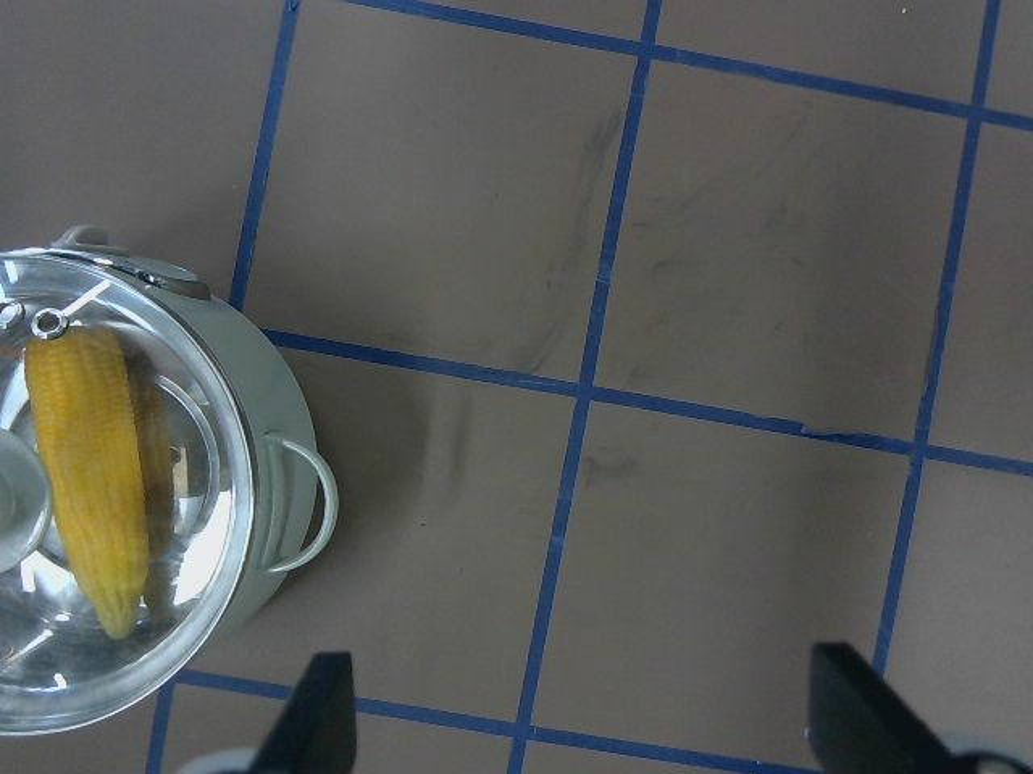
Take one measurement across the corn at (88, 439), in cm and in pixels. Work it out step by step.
Real size ≈ 17.6 cm
Edge pixels: (68, 331), (125, 636)
Size in the image = √((125 - 68)² + (636 - 331)²) = 310 px
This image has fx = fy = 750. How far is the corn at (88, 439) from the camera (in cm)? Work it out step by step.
Depth = focal length × real size / size in the image = 750 × 17.6 / 310 = 42.6 cm
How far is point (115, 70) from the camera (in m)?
0.500
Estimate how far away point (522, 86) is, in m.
0.507
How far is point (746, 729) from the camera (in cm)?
51.8
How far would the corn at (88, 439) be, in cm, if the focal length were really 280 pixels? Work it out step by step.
Depth = focal length × real size / size in the image = 280 × 17.6 / 310 = 15.9 cm
